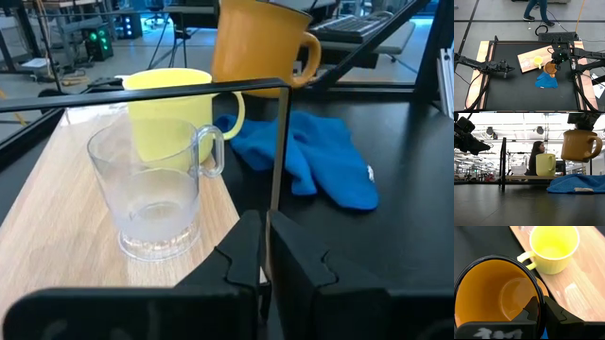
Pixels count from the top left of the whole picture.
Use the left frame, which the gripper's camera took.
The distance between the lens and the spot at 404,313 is 3 cm.
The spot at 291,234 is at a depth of 8 cm.
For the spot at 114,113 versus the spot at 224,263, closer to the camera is the spot at 224,263.
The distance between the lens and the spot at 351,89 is 68 cm.
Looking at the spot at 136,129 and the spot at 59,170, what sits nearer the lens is the spot at 136,129.
